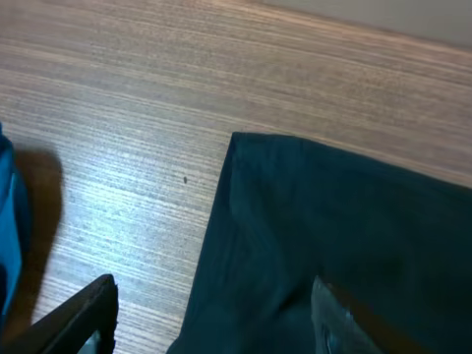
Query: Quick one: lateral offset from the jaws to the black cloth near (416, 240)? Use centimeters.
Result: Right 12.4 cm
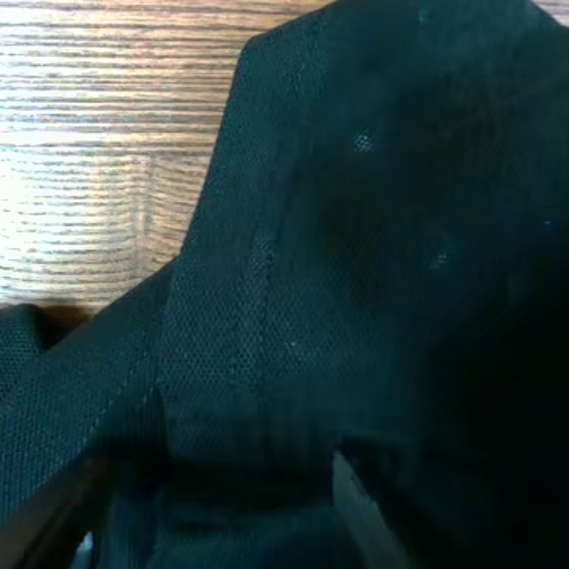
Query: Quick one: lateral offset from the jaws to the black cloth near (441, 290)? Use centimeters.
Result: Right 4.6 cm
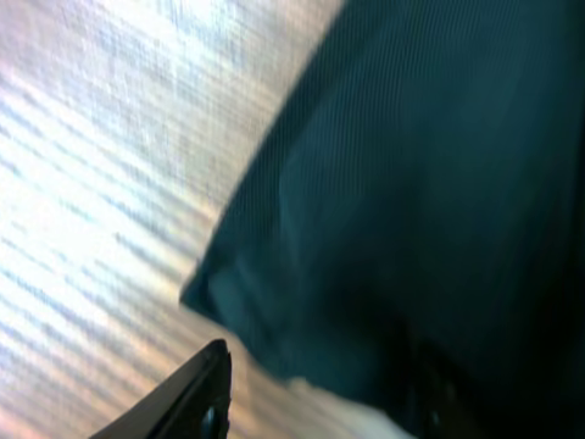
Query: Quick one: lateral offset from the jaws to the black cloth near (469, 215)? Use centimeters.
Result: Right 3.8 cm
